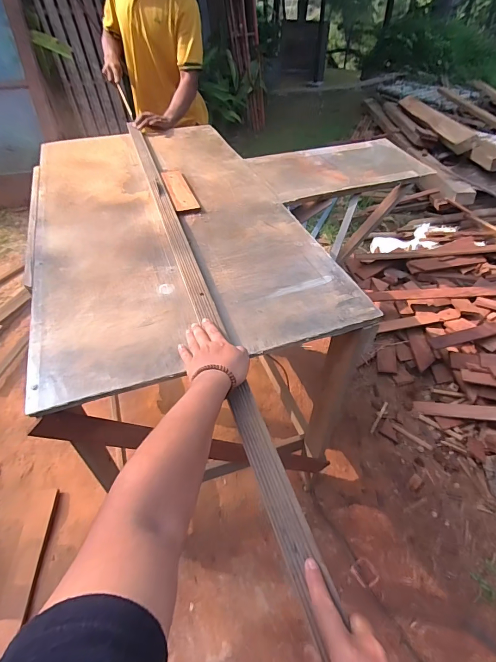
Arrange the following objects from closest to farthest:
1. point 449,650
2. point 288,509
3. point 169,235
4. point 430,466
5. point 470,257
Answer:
point 288,509 < point 169,235 < point 449,650 < point 430,466 < point 470,257

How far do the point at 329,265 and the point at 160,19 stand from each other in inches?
63.63

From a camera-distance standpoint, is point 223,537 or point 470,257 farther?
point 470,257

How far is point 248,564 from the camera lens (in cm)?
120.4

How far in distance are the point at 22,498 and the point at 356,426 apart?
1.354 m

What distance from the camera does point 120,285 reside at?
77.9 cm

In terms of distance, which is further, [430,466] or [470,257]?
[470,257]

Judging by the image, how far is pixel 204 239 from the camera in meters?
0.890

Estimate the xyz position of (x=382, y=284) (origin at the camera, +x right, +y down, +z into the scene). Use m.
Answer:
(0.845, -0.292, 2.223)

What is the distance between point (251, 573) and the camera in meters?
1.189

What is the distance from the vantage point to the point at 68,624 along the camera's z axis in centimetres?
20.4

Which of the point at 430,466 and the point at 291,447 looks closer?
the point at 291,447

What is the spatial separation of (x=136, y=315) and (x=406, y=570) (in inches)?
48.03

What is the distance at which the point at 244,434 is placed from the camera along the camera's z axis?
503 millimetres

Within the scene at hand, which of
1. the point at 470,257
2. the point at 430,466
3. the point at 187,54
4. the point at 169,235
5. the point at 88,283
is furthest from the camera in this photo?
the point at 470,257

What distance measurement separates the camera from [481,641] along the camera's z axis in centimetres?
107.8

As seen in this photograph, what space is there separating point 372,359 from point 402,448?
460mm

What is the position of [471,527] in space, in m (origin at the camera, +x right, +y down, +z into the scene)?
(0.816, 0.716, 1.293)

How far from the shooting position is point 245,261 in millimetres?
847

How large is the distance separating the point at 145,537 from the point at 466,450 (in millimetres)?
1562

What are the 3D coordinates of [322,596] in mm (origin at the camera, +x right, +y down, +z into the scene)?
(75, 268, 358)

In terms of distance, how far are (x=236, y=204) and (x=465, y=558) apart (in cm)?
141.2

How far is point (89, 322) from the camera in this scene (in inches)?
27.18
